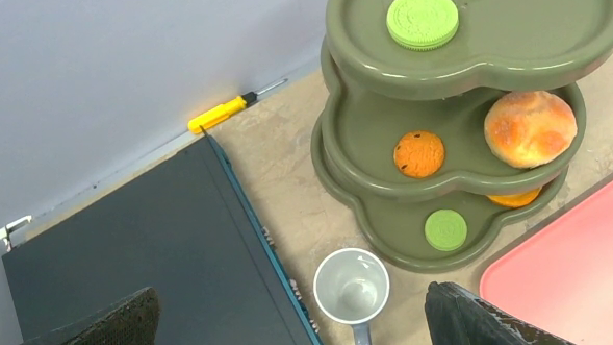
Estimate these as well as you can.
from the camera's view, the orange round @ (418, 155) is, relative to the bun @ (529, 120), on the left.
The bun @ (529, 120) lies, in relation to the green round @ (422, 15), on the right side of it in the image.
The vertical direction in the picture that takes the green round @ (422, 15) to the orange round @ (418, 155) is down.
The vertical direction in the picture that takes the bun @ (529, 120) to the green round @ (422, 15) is up.
